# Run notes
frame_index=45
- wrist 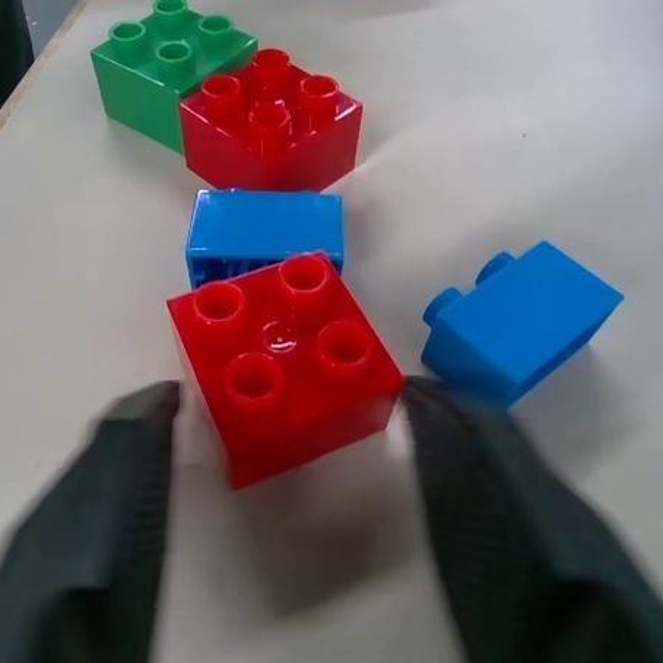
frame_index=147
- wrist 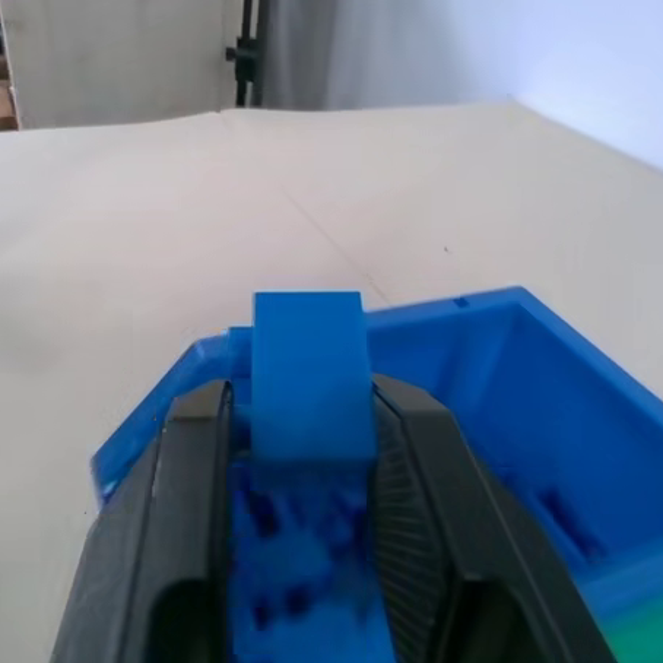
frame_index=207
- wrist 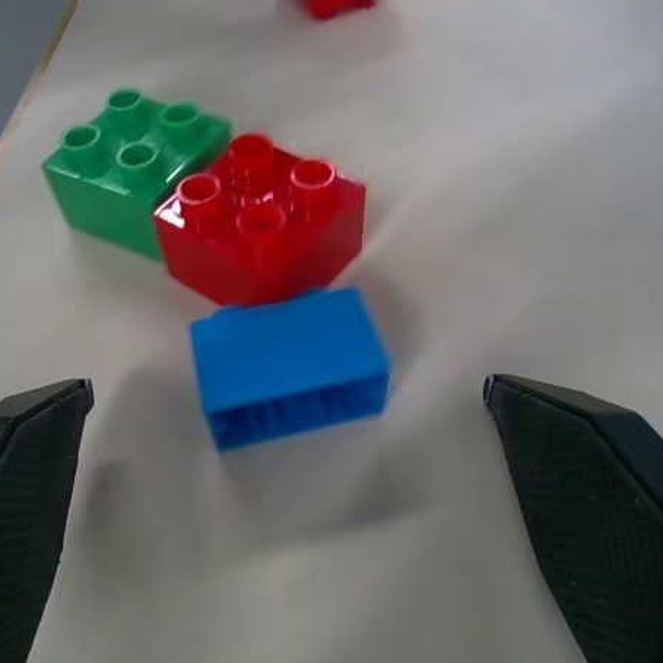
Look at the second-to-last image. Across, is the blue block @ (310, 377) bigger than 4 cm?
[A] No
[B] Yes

A

